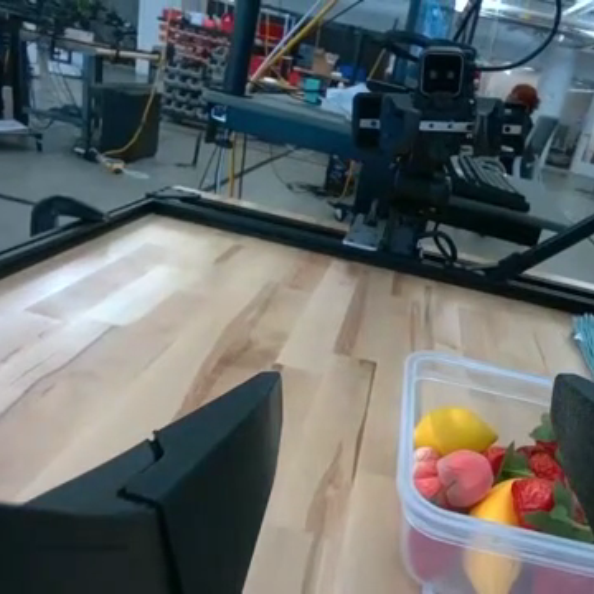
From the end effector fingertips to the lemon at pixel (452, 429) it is 0.241 m.
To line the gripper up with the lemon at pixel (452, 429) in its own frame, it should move 0.041 m to the right and 0.136 m down.
